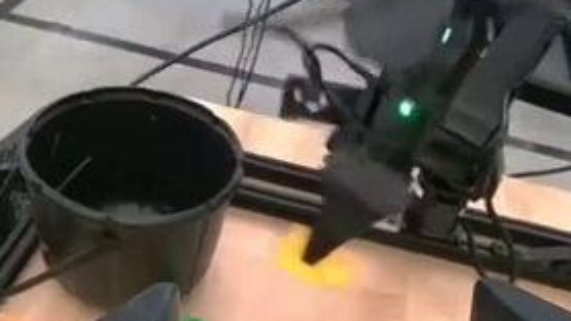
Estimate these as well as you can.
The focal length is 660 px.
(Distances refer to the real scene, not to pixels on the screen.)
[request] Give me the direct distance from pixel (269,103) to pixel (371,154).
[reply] 2045 millimeters
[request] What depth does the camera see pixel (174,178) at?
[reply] 630 millimeters
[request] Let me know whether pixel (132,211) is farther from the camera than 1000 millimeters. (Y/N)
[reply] N
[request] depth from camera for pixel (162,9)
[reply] 2944 millimeters
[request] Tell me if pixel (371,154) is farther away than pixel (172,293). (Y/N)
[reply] Y
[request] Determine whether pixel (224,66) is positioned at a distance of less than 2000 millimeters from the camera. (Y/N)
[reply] N
